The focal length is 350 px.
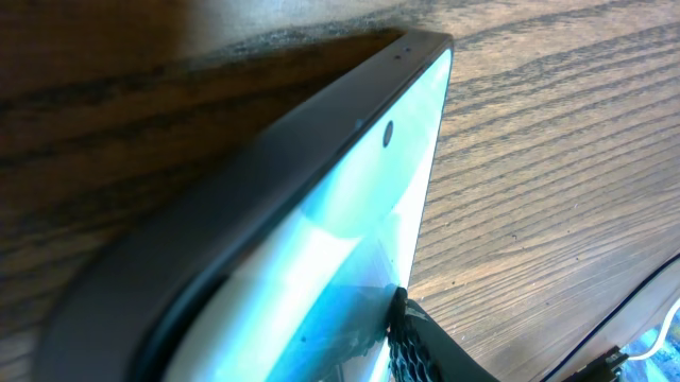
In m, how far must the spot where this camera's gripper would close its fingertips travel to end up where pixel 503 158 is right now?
0.069

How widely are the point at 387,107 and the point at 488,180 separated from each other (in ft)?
0.212

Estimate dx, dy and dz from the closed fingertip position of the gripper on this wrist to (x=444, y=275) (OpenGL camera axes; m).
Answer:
(0.041, 0.001, -0.039)

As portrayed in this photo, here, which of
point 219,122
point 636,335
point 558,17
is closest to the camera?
point 219,122

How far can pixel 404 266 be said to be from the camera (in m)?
0.095

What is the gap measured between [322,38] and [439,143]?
0.044 metres

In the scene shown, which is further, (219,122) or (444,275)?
(444,275)

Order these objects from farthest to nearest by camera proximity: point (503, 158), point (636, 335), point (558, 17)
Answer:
point (636, 335), point (503, 158), point (558, 17)

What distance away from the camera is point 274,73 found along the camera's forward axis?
2.39 inches

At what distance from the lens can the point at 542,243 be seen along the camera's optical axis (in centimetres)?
16.1

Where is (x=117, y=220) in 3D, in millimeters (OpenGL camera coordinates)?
(-41, -5, -63)

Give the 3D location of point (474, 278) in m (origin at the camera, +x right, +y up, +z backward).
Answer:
(0.057, -0.037, -0.148)

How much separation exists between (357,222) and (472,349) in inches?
7.12

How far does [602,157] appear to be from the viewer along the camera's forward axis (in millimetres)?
139

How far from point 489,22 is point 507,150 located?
43 mm

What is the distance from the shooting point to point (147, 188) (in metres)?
0.062

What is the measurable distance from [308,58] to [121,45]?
0.029 m

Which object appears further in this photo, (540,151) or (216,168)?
(540,151)

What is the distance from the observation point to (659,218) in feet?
0.752

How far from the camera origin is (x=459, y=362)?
61 mm

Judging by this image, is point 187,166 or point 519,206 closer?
point 187,166

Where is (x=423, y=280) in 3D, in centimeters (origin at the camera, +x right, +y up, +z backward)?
(3.1, -3.3, -12.8)

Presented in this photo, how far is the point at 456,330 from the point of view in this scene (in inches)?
6.85

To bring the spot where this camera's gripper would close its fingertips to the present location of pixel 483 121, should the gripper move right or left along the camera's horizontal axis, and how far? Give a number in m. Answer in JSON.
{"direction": "right", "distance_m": 0.040}

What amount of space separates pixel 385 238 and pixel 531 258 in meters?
0.121

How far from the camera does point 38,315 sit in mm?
66

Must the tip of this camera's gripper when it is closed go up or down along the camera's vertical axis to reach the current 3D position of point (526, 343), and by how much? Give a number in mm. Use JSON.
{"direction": "down", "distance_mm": 81}
